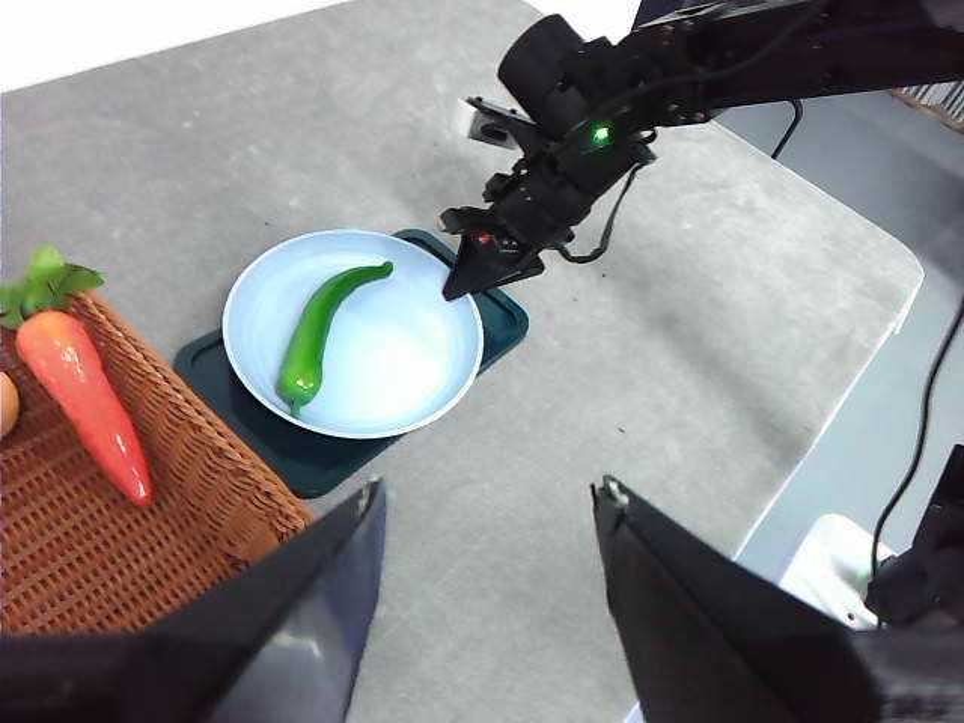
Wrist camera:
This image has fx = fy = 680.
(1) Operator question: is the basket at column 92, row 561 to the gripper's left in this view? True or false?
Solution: True
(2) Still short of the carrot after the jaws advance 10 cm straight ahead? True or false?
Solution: True
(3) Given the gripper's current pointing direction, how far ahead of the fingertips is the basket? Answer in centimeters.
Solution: ~24.1 cm
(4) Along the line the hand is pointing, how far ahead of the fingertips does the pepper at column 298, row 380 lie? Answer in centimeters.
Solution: ~36.8 cm
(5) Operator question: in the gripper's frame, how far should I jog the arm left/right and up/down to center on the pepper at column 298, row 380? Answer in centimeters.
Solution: Left 14.6 cm and down 12.0 cm
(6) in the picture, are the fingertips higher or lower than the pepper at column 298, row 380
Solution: Lower
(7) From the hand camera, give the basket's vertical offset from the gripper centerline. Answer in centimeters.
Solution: Down 18.6 cm
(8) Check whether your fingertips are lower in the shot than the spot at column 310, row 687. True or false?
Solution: False
